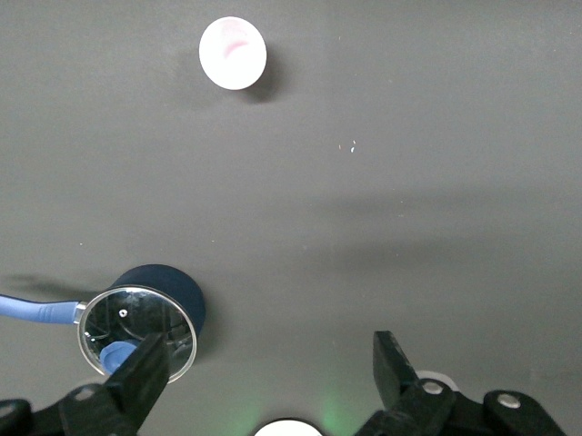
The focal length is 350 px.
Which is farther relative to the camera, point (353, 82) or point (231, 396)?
point (231, 396)

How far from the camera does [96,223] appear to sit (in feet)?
1.79

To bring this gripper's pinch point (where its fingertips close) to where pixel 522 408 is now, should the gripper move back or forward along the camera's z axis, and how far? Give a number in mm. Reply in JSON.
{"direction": "back", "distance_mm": 71}

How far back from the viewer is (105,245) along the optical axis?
0.56 metres

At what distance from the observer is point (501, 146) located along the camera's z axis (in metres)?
0.51

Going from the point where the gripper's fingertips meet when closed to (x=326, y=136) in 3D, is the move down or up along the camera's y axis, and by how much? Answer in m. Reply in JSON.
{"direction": "up", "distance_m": 0.185}

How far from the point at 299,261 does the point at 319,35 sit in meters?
0.33

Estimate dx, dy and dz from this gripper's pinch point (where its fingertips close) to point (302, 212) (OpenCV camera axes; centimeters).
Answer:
(2.3, -7.7, 37.6)

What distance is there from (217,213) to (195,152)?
0.10 metres

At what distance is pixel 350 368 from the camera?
2.052 feet

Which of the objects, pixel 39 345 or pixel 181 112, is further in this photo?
pixel 39 345

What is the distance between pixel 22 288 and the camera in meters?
0.58

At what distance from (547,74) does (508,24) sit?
90 mm

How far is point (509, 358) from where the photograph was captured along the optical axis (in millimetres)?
618

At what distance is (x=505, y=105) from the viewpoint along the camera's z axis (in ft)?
1.62

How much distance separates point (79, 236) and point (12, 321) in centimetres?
20.8

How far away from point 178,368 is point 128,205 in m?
0.26

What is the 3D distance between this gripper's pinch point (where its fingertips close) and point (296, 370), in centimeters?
50.6

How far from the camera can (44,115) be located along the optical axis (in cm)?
49.6

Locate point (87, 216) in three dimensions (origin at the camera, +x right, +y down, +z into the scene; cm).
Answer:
(-31.9, -0.8, 54.2)

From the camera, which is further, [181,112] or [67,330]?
[67,330]

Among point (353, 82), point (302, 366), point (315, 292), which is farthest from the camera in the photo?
point (302, 366)

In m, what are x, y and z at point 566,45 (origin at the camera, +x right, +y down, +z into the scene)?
(0.366, -0.236, 0.470)

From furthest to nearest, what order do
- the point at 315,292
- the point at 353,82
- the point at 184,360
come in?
the point at 315,292 > the point at 184,360 > the point at 353,82

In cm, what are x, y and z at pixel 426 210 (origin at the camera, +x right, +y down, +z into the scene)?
(20.3, -1.8, 54.0)

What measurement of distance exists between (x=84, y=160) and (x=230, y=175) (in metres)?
0.22

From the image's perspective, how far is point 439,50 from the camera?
1.548 feet
